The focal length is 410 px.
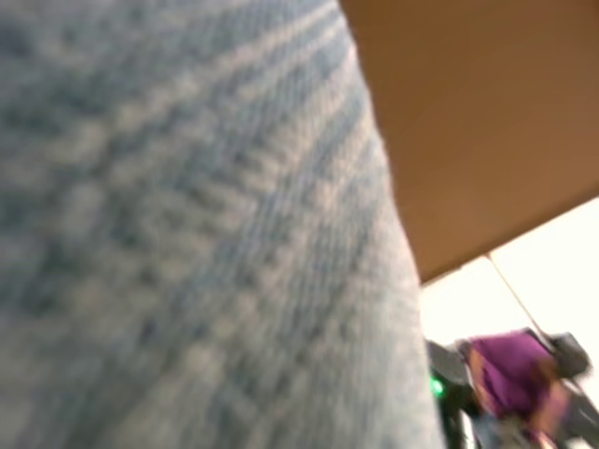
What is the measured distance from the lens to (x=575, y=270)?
2478mm

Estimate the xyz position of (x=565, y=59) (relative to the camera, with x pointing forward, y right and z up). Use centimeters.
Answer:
(70.3, 47.8, 29.7)

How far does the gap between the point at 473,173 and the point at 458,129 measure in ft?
0.303

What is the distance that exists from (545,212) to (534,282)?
2140 mm

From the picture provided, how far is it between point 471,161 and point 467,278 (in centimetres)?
193.8

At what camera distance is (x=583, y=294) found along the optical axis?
8.243ft

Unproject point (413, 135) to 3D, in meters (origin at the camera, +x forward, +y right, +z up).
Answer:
(0.795, 0.227, 0.177)

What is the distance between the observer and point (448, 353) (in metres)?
0.461

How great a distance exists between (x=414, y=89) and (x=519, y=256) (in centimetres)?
218.6

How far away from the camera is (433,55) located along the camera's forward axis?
76.2 cm

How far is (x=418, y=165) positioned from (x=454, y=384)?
47.6 cm

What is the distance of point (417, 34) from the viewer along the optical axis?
76.0cm

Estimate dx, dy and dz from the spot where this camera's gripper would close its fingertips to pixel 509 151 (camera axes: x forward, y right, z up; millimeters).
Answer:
(663, 400, 174)

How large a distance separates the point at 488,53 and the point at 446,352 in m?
0.573

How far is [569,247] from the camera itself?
2446 mm

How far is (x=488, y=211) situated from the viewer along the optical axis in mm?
786

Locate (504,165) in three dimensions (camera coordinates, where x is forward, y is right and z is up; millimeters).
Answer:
(765, 396, 115)

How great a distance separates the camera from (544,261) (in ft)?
8.249

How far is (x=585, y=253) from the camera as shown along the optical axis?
2.428 m

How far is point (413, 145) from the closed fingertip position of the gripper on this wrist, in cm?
76.2
